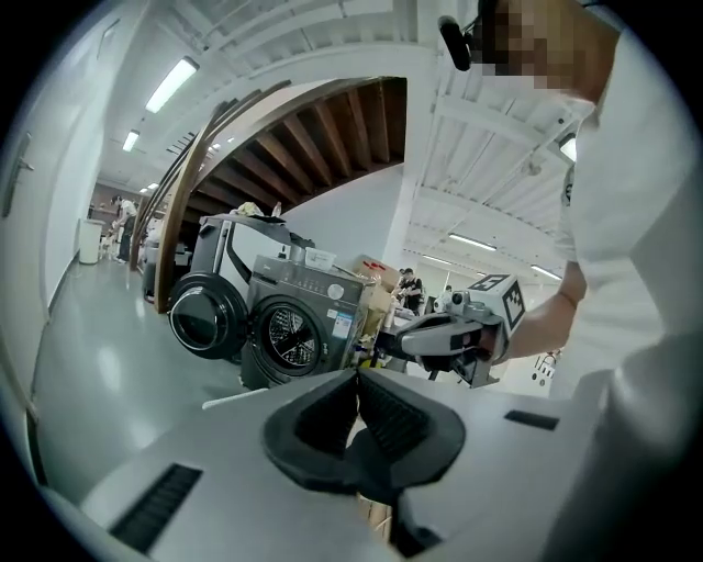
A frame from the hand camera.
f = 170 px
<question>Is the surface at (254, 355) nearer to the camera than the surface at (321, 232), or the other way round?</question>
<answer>surface at (254, 355)</answer>
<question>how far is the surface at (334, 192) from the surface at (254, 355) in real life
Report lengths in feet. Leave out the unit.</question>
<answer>7.1</answer>
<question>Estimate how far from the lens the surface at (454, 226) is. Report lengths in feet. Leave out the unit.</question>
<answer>10.8</answer>
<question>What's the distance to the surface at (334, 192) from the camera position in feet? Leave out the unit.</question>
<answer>7.1</answer>
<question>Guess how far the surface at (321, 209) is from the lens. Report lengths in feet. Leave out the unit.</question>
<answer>7.3</answer>
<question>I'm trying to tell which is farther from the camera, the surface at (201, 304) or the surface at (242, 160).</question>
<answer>surface at (242, 160)</answer>
